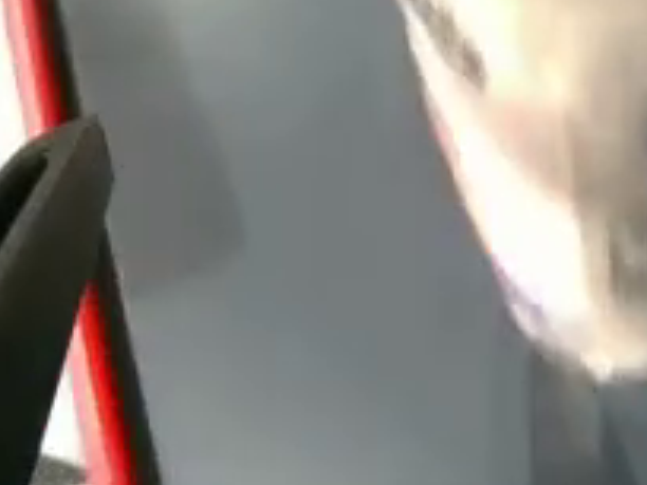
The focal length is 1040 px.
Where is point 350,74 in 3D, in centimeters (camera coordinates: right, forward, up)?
(0.8, 30.8, 5.0)

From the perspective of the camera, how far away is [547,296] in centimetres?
22.5

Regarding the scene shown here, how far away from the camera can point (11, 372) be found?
9.6cm

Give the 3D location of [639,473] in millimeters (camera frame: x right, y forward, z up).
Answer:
(75, 242, -55)

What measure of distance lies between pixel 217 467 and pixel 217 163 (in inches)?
3.50

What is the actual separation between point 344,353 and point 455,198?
52 mm

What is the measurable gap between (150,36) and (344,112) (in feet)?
0.240

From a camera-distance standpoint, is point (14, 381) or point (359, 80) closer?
point (14, 381)

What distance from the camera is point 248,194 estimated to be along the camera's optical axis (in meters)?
0.300

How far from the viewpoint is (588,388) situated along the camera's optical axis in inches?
9.95

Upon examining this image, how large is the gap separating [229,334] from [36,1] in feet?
0.464

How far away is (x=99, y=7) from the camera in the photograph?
0.343 metres

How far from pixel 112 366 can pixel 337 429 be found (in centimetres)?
6.7

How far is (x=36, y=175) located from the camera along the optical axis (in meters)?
0.111

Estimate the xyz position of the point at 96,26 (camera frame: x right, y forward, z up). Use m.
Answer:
(-0.073, 0.341, 0.070)

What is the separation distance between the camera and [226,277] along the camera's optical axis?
291 millimetres

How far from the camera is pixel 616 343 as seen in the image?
0.232 meters

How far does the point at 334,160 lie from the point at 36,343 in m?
0.200

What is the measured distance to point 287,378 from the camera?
0.275 meters
